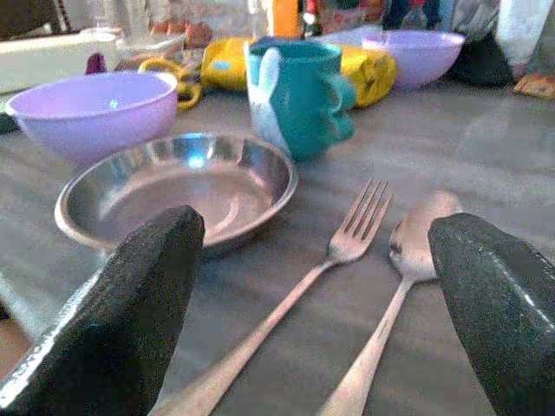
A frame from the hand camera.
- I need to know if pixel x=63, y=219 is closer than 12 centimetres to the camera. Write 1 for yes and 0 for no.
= 0
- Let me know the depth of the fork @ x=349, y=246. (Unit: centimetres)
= 22.3
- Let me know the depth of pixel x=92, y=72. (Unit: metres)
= 0.450
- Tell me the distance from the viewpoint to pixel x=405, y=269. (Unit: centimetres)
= 20.4
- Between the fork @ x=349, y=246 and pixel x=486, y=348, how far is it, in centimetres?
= 14.8
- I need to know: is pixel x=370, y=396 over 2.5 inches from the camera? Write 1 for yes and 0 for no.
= 1
